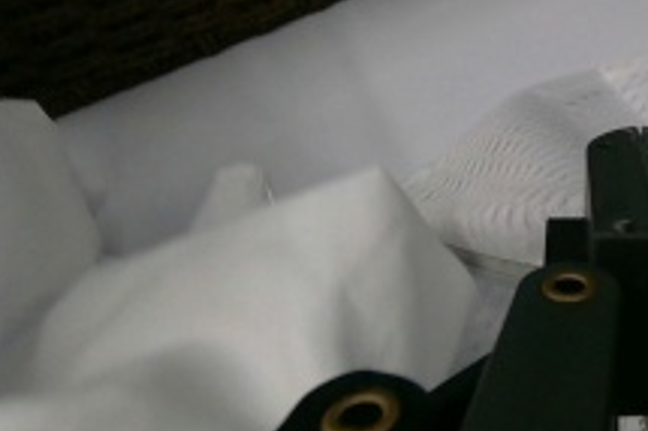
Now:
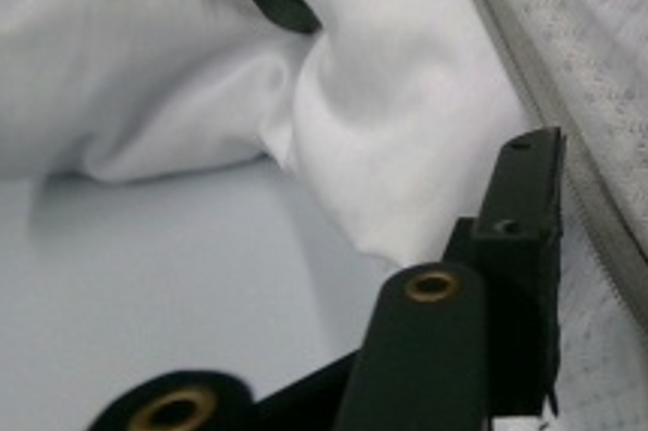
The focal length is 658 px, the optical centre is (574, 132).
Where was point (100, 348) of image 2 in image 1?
out of view
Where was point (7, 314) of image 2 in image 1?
out of view
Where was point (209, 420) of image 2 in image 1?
on the gripper
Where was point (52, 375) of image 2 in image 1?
out of view
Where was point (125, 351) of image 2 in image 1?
out of view
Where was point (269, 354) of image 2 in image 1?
out of view
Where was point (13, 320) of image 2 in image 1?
out of view
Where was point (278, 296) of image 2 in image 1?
out of view
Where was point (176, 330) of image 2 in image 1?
out of view
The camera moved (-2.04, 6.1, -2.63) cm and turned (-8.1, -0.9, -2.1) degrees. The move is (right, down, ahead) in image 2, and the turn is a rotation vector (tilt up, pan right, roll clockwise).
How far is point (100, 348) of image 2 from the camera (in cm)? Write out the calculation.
In image 1: out of view, so can't triangulate
Estimated depth: about 17.8 cm
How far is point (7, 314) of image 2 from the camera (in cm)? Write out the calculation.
In image 1: out of view, so can't triangulate
Estimated depth: about 18.9 cm
